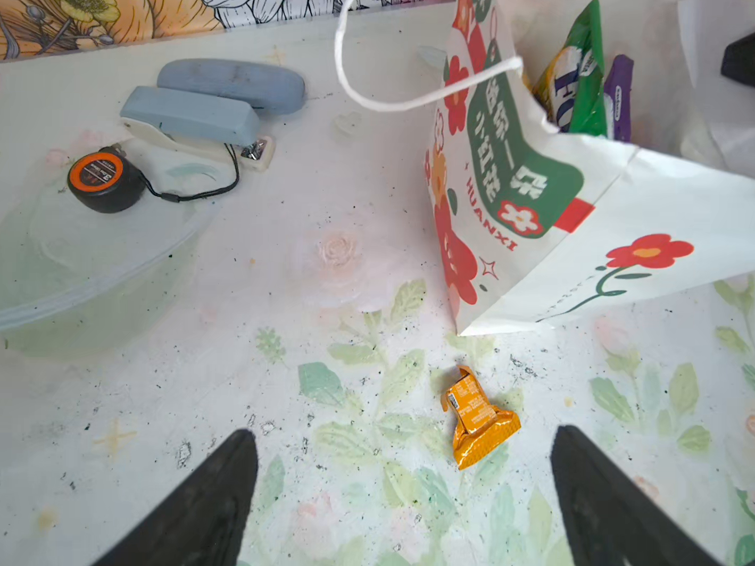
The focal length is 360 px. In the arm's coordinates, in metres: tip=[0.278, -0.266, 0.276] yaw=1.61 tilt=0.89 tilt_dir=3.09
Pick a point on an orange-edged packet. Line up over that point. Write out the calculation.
Orange-edged packet: pixel (486, 425)
Spot straight below the gripper: (373, 428)
Error right in the image ≈ 0.103 m
Error up in the image ≈ 0.002 m
Image right, in the arm's axes = (cos(yaw), sin(yaw)) = (cos(1.61), sin(1.61)) = (-0.039, 0.999)
Image up, in the arm's axes = (-sin(yaw), cos(yaw)) = (-0.999, -0.039)
Move = error right × image right + error up × image up = 0.103 × (-0.039, 0.999) + 0.002 × (-0.999, -0.039) = (-0.006, 0.103) m
New position = tip + move = (0.278, -0.266) + (-0.006, 0.103) = (0.272, -0.163) m
Distance to move = √((-0.006)² + 0.103²) = 0.103 m
Lined up to begin with (within 0.02 m)? 0.103 ≥ 0.02, so no
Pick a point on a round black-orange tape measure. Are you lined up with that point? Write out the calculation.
Round black-orange tape measure: pixel (107, 181)
Spot straight below the gripper: (373, 428)
Error right in the image ≈ -0.264 m
Error up in the image ≈ 0.208 m
Image right, in the arm's axes = (cos(yaw), sin(yaw)) = (cos(1.61), sin(1.61)) = (-0.039, 0.999)
Image up, in the arm's axes = (-sin(yaw), cos(yaw)) = (-0.999, -0.039)
Move = error right × image right + error up × image up = -0.264 × (-0.039, 0.999) + 0.208 × (-0.999, -0.039) = (-0.197, -0.272) m
New position = tip + move = (0.278, -0.266) + (-0.197, -0.272) = (0.081, -0.538) m
Distance to move = √((-0.197)² + (-0.272)²) = 0.336 m
Lined up (within 0.02 m)? 0.336 ≥ 0.02, so no
